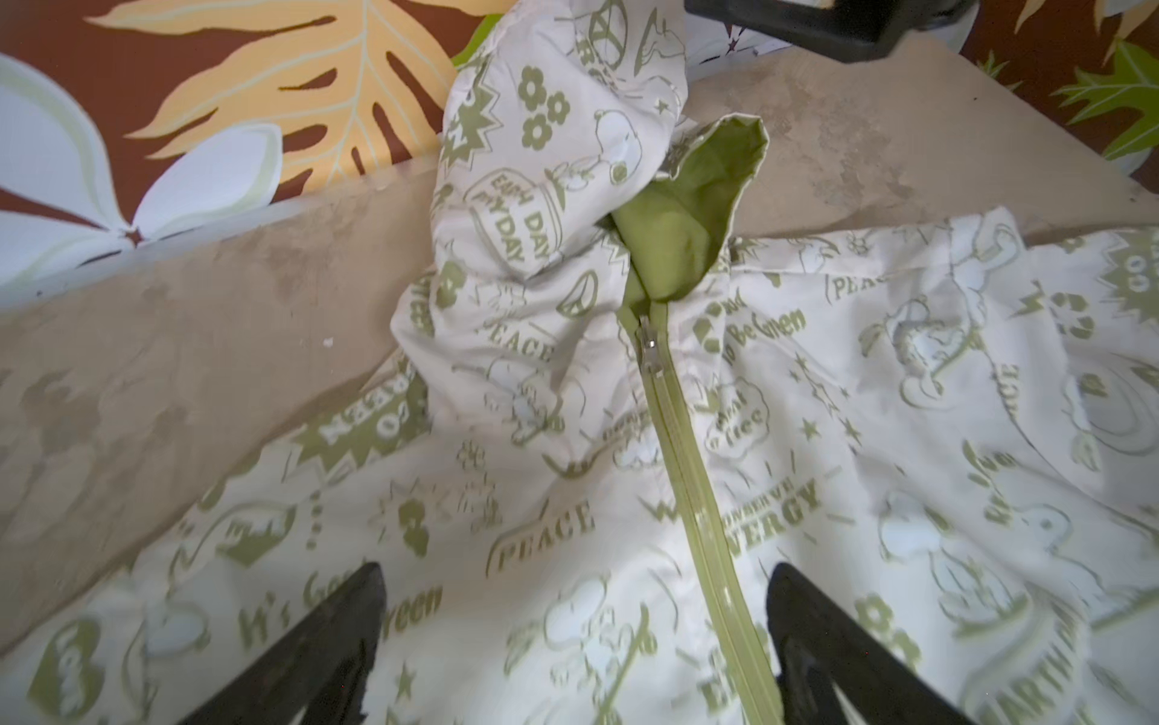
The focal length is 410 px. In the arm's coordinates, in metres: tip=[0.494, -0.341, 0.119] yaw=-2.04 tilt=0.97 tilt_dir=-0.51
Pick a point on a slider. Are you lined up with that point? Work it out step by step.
Slider: pixel (648, 341)
Spot straight below the gripper: (567, 592)
Gap right in the image: about 0.041 m
Gap up in the image: about 0.107 m
Image right, in the arm's axes = (cos(yaw), sin(yaw)) = (cos(-2.04), sin(-2.04)) = (-0.452, -0.892)
Image up, in the arm's axes = (-sin(yaw), cos(yaw)) = (0.892, -0.452)
Move = gap right * image right + gap up * image up = 0.041 * (-0.452, -0.892) + 0.107 * (0.892, -0.452) = (0.077, -0.085) m
New position = tip + move = (0.494, -0.341) + (0.077, -0.085) = (0.571, -0.426) m
Length of the move = sqrt(0.077^2 + (-0.085)^2) = 0.115 m
Lined up (within 0.02 m)? 0.115 >= 0.02, so no
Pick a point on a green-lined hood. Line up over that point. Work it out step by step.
Green-lined hood: pixel (552, 158)
Spot straight below the gripper: (567, 592)
Gap right in the image: about -0.010 m
Gap up in the image: about 0.173 m
Image right, in the arm's axes = (cos(yaw), sin(yaw)) = (cos(-2.04), sin(-2.04)) = (-0.452, -0.892)
Image up, in the arm's axes = (-sin(yaw), cos(yaw)) = (0.892, -0.452)
Move = gap right * image right + gap up * image up = -0.010 * (-0.452, -0.892) + 0.173 * (0.892, -0.452) = (0.159, -0.069) m
New position = tip + move = (0.494, -0.341) + (0.159, -0.069) = (0.653, -0.410) m
Length of the move = sqrt(0.159^2 + (-0.069)^2) = 0.173 m
Already lined up (within 0.02 m)? 0.173 >= 0.02, so no
